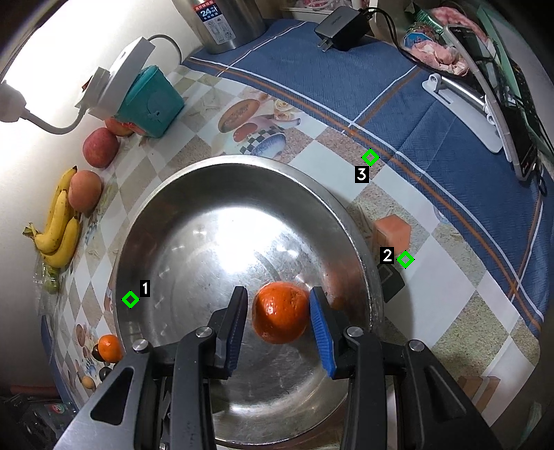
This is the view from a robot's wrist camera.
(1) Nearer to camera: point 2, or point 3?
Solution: point 2
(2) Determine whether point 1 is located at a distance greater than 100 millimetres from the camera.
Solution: yes
